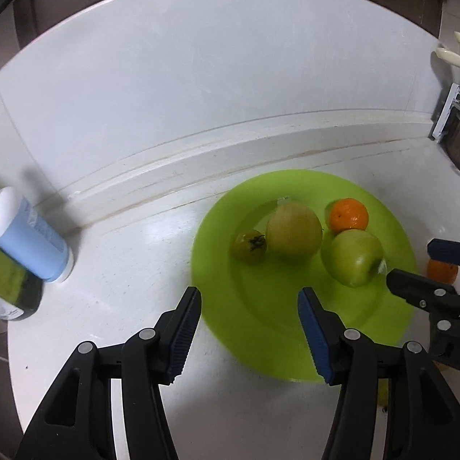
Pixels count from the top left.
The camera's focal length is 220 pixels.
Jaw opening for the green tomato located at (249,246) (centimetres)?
3.0
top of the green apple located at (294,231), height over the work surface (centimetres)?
4.9
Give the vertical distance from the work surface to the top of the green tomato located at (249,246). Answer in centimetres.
3.1
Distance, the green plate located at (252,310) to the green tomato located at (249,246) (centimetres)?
5.3
